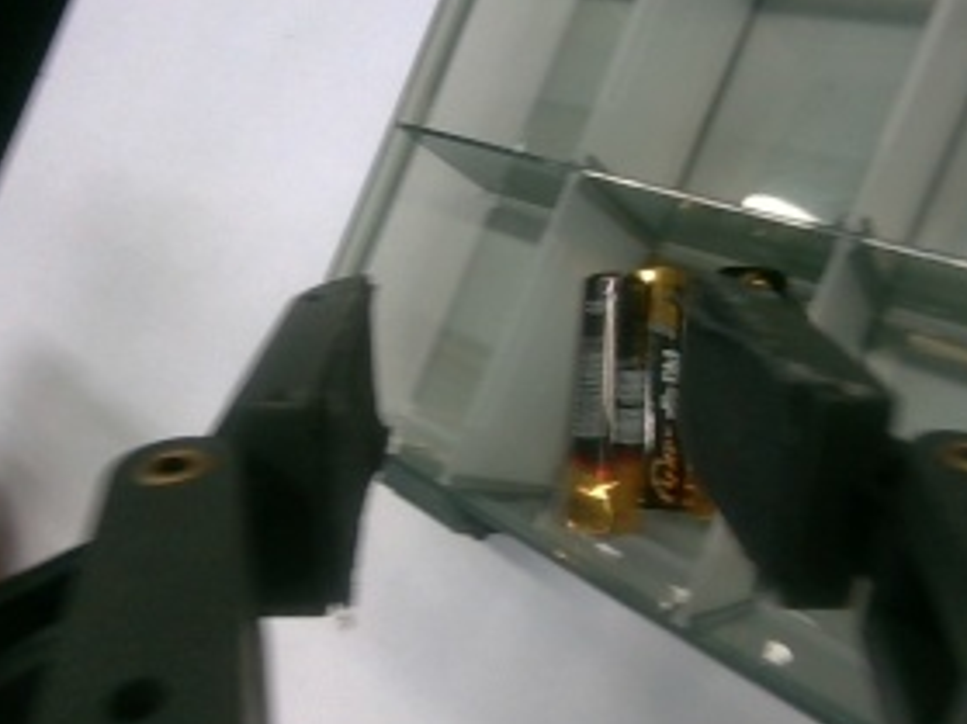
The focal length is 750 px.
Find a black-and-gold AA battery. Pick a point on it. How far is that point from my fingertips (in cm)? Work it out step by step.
Where the fingertips would meet: at (532, 411), depth ≈ 11.2 cm
Black-and-gold AA battery: at (604, 462), depth ≈ 14.6 cm
Forward = object depth - fingertip depth = 14.6 - 11.2 = 3.4 cm
Right of the fingertips ≈ 1.7 cm
Down from the fingertips ≈ 1.3 cm
Straight-line distance = sqrt(forward^2 + right^2 + down^2) = sqrt(3.4^2 + 1.7^2 + 1.3^2) = 4.0 cm
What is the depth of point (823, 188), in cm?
14.8
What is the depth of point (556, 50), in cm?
18.9
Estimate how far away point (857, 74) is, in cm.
14.9
